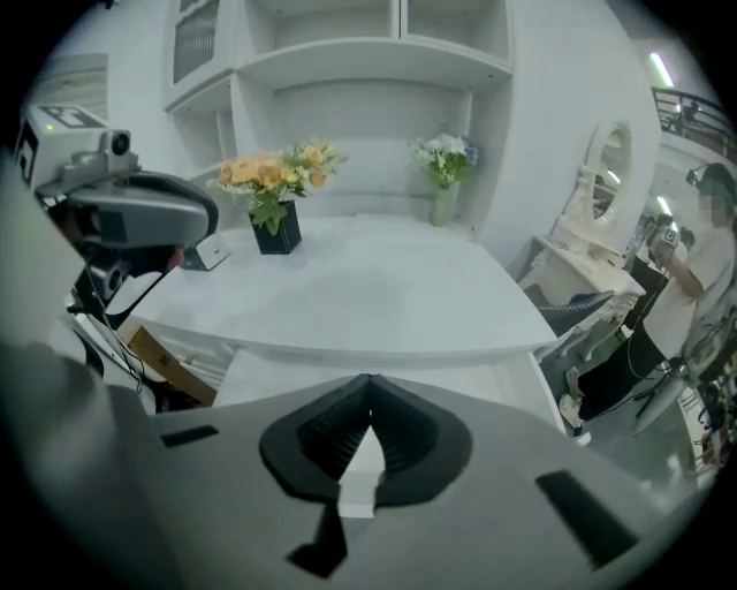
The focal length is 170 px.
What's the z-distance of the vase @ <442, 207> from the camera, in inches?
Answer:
Depth: 21.0 in.
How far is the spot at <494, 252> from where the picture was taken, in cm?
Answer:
80.2 cm, roughly.
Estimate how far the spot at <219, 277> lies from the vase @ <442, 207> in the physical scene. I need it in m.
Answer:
I'd say 0.688 m.
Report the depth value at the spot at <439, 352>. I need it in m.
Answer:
Estimated at 0.227 m.
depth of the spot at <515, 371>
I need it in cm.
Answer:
Roughly 29.3 cm.
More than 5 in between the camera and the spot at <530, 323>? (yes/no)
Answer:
Yes
